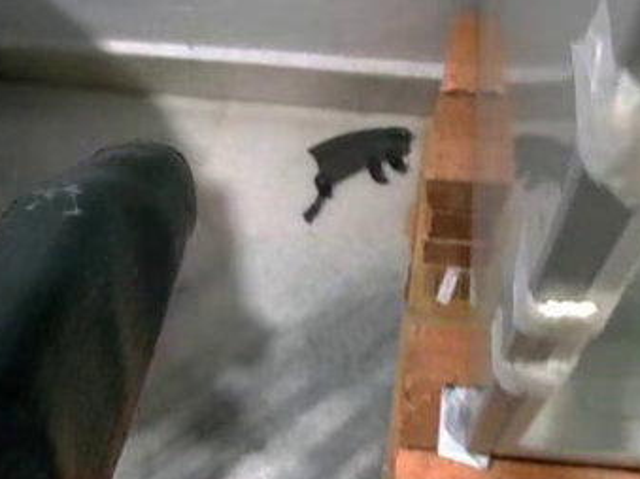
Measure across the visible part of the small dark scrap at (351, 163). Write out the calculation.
True span ≈ 13.0 cm
Endpoints: (313, 184), (410, 132)
Apparent span = √((410 - 313)² + (184 - 132)²) = 110 px
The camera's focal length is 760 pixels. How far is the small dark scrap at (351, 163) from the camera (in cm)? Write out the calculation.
Depth = focal length · true span / apparent span = 760 · 13.0 / 110 = 89.8 cm
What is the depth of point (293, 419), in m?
0.770
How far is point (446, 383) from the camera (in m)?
0.585
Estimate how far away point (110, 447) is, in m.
0.076
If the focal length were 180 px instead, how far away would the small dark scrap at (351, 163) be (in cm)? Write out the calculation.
Depth = focal length · true span / apparent span = 180 · 13.0 / 110 = 21.3 cm
